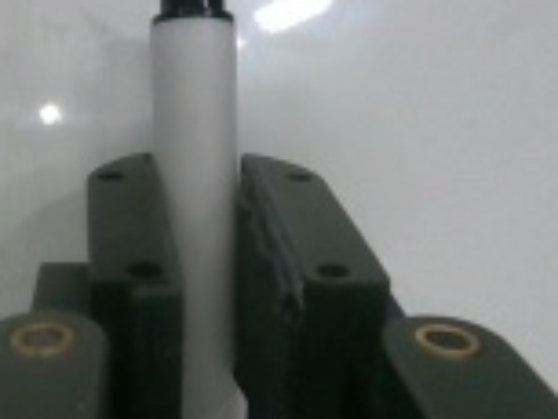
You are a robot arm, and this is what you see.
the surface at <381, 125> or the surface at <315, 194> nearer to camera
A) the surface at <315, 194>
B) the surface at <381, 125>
A)
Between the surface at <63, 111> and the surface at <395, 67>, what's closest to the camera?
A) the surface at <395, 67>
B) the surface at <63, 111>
B)
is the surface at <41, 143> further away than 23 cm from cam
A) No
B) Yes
A)
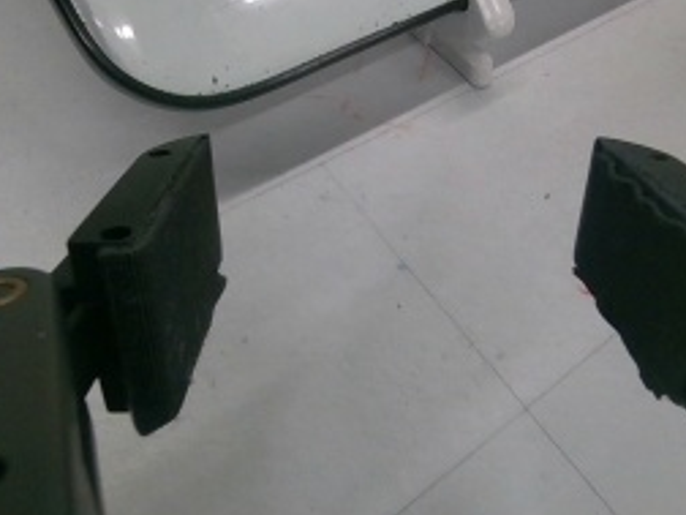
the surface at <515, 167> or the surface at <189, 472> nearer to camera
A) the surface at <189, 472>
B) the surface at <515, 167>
A)
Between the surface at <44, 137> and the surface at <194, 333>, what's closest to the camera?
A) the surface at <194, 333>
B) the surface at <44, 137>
A)
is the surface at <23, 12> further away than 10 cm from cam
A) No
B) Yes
B)
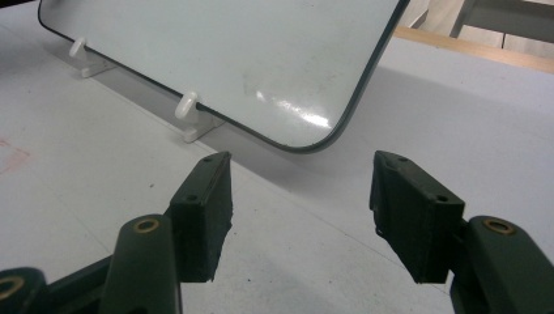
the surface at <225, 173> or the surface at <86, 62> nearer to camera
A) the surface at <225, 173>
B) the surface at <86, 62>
A)
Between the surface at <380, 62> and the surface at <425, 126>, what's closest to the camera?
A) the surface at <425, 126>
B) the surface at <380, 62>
A)
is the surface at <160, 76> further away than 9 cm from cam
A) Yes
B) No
A)
